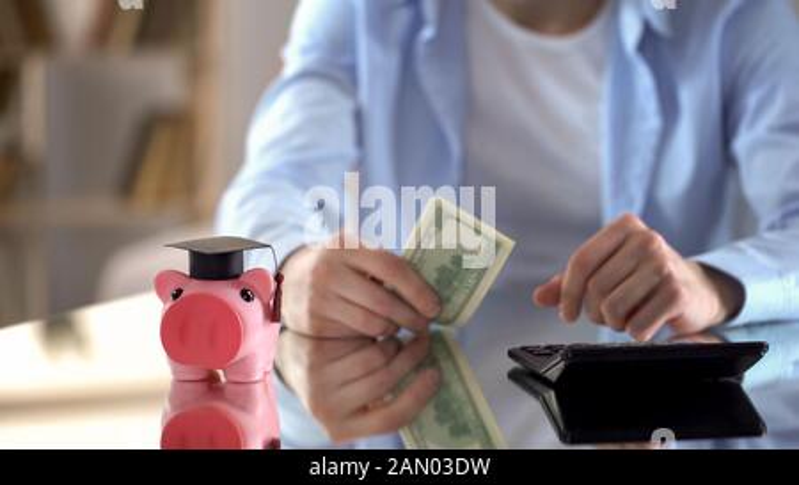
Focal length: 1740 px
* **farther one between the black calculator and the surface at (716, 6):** the surface at (716, 6)
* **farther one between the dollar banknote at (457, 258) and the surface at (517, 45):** the surface at (517, 45)
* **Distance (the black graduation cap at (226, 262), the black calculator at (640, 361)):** 0.3 m
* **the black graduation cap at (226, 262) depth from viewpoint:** 1.2 m
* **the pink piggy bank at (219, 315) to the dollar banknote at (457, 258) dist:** 0.2 m
